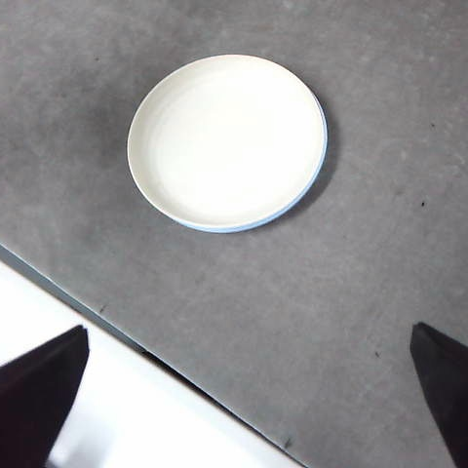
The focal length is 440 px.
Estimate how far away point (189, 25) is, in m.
0.547
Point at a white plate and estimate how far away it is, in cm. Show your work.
Pixel: (227, 138)
Edge pixels: (160, 210), (295, 75)
Span in pixels = sqrt((295 - 160)^2 + (210 - 75)^2) = 191 px
True span: about 19.9 cm
Depth = focal length * true span / span in pixels = 440 * 19.9 / 191 = 45.8 cm
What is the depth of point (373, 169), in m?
0.438
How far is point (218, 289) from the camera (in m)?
0.428
